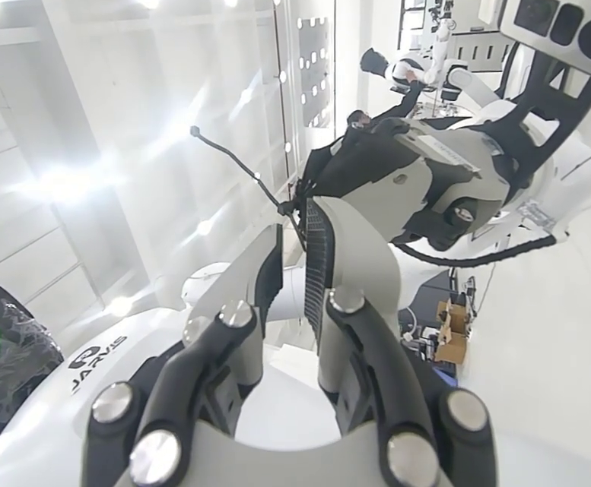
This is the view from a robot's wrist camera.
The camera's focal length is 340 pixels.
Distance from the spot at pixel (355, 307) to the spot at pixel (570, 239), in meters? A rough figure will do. 2.6 m
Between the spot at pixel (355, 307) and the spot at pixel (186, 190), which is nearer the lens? the spot at pixel (355, 307)
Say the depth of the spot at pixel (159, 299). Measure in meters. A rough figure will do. 5.4 m
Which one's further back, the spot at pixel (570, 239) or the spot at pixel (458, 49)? the spot at pixel (458, 49)
